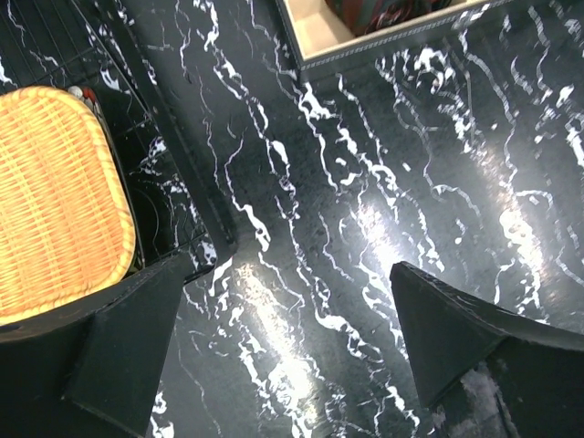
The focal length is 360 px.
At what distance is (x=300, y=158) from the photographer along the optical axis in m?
0.38

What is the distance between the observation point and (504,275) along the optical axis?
14.82 inches

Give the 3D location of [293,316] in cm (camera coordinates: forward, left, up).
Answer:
(37.8, 0.0, -10.0)

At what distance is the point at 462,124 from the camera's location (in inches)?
14.68

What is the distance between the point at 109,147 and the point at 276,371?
27.8cm

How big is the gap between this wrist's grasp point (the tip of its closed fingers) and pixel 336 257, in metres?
0.23

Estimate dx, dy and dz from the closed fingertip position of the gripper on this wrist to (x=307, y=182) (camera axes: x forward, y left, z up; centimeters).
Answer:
(22.6, -1.7, 6.1)

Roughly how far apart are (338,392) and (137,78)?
0.39 metres

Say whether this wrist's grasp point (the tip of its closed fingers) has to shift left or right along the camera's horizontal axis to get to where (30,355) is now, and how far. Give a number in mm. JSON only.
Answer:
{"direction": "left", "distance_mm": 44}

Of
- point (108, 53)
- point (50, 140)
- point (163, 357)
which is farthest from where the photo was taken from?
point (108, 53)

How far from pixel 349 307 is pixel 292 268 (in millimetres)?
74

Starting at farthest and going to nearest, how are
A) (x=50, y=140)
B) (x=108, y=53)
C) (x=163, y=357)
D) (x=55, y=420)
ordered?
1. (x=108, y=53)
2. (x=50, y=140)
3. (x=163, y=357)
4. (x=55, y=420)

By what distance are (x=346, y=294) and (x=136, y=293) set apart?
0.30 meters

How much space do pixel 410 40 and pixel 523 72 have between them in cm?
13.1

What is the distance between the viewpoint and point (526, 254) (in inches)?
14.80

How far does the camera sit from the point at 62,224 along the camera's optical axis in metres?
0.33

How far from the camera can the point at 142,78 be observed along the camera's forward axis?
36.6 cm

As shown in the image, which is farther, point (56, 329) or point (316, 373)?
point (316, 373)

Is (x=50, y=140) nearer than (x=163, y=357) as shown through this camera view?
No

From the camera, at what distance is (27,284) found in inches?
13.03

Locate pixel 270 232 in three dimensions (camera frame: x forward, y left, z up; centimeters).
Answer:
(37.6, 2.4, -1.0)

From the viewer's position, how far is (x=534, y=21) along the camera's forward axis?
0.37 m

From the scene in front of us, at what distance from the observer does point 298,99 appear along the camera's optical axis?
0.37m

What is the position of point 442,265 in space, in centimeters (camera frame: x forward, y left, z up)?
(37.6, -15.8, -4.6)

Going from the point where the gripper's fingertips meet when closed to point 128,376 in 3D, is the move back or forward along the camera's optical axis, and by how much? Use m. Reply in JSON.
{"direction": "back", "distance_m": 0.050}

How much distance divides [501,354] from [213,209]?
330 millimetres

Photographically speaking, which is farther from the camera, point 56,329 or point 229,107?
point 229,107
